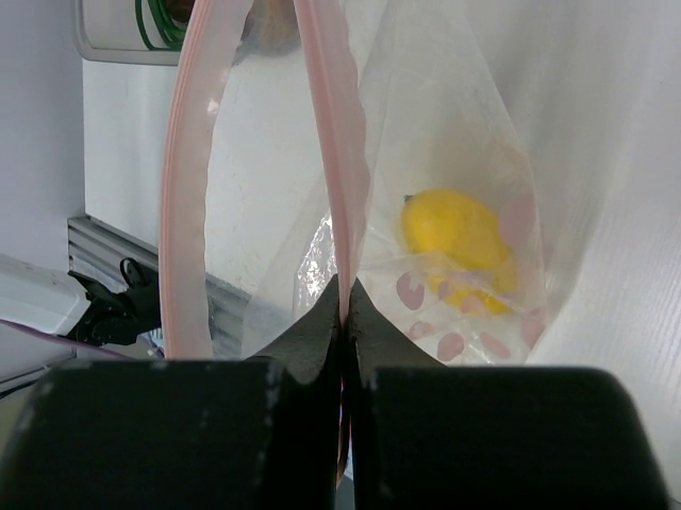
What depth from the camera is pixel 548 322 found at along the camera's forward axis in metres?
0.331

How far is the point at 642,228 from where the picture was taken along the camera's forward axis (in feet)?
0.961

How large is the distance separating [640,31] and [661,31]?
0.012 meters

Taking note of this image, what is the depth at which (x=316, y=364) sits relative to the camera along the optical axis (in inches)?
3.08

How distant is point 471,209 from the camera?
0.340 metres

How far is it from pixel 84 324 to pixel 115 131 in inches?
12.02

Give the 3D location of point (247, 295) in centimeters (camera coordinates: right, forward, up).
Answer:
(-10.9, 51.6, -7.4)

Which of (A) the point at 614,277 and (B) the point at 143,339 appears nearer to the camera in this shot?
(A) the point at 614,277

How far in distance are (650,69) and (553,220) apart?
0.380 feet

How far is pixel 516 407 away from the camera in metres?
0.031

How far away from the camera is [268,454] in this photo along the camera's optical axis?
37 mm

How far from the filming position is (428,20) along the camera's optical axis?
13.98 inches

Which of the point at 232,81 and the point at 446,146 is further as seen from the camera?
the point at 232,81

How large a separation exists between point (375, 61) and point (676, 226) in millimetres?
270

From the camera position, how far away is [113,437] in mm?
31

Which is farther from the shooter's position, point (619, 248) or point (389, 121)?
point (389, 121)

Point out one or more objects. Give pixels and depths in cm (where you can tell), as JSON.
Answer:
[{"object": "yellow lemon", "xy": [453, 227], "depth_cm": 34.4}, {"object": "strip", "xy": [179, 180]}]

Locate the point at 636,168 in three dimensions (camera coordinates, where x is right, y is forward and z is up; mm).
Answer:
(214, 291, 46)
